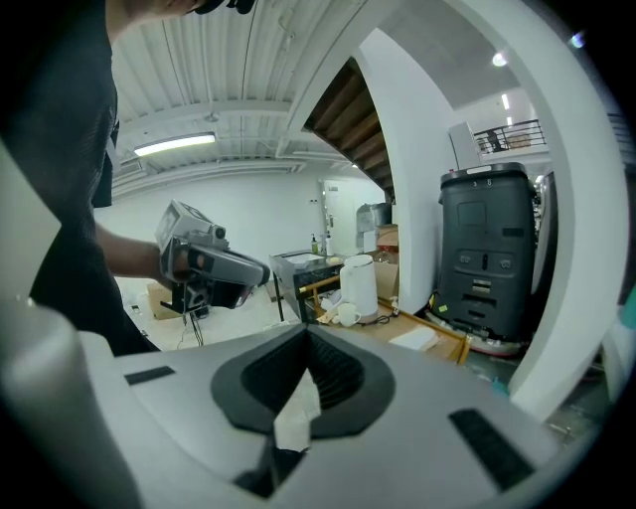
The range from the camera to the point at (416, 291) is 92 centimetres.
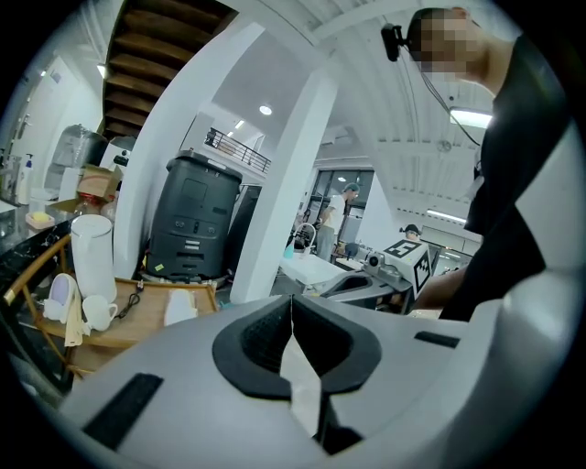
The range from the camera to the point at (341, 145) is 500 centimetres.
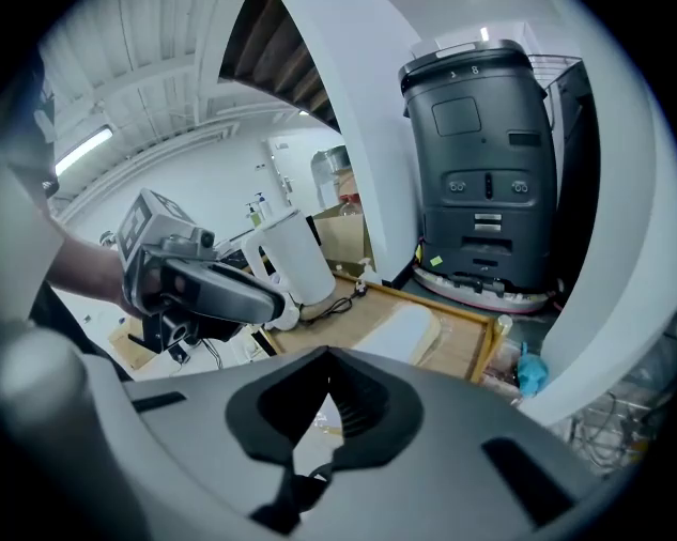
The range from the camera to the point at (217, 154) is 202 centimetres.
